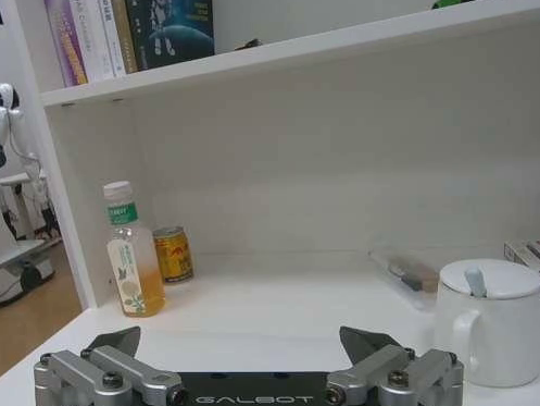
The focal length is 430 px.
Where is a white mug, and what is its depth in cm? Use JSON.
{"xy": [491, 320], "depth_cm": 37.3}
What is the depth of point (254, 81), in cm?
72.9
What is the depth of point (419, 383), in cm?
13.9
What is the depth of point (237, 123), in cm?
76.4
